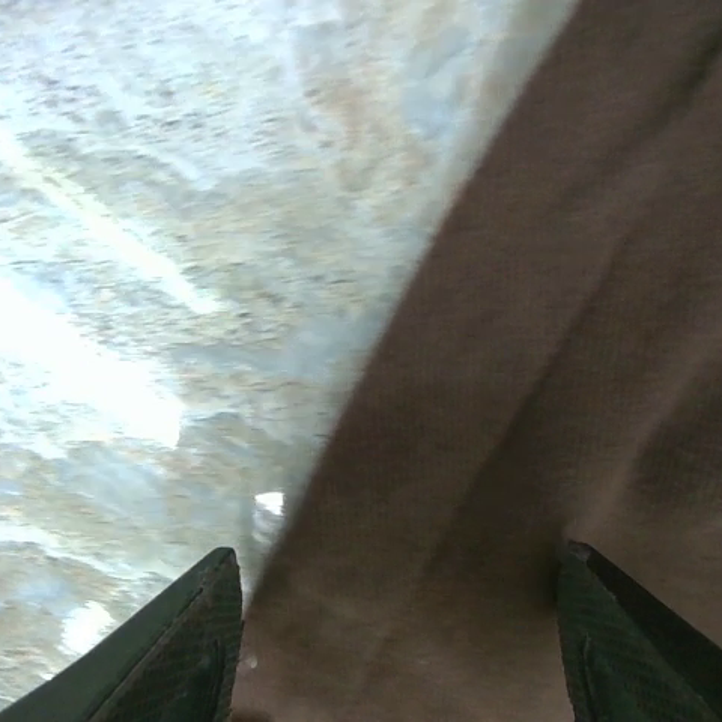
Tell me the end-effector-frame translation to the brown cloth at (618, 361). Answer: right by 35 mm / up by 31 mm / forward by 16 mm
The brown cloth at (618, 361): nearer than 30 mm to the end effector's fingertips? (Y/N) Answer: N
